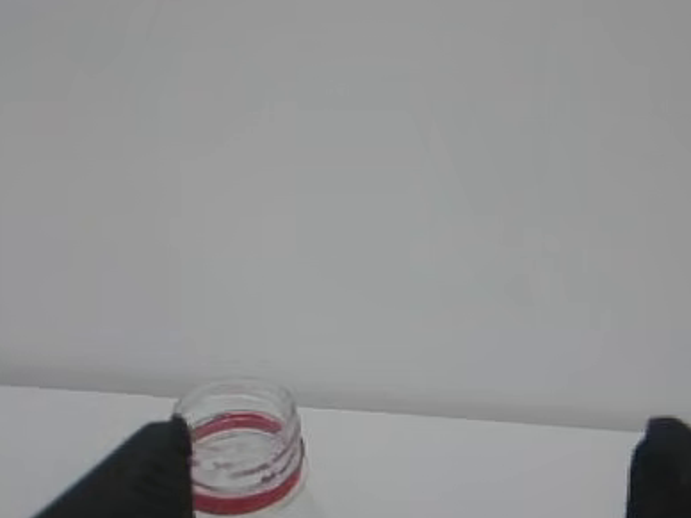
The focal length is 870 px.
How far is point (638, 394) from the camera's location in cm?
54.0

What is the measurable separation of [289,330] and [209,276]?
0.059 meters

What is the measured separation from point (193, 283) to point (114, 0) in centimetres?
16.9

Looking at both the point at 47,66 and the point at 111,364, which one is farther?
the point at 111,364

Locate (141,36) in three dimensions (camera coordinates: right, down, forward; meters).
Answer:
(-0.103, -0.113, 0.456)

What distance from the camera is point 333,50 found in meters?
0.448

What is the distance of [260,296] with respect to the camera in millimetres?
534

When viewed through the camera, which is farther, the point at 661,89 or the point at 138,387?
the point at 138,387

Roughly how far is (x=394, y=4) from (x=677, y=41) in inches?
5.58

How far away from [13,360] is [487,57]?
1.169ft

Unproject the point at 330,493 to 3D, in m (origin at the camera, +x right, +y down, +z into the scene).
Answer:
(-0.008, 0.131, 0.490)

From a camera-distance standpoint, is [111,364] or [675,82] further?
[111,364]

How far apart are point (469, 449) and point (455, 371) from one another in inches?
1.96

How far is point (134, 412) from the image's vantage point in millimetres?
550

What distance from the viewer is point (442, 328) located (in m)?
0.529

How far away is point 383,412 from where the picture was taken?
0.567 metres

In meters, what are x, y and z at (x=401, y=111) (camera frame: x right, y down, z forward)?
(0.030, -0.078, 0.462)

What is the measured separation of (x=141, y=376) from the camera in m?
0.576

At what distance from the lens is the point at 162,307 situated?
1.791ft

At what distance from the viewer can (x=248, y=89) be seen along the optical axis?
46.5cm

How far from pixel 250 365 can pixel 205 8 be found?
0.226 m
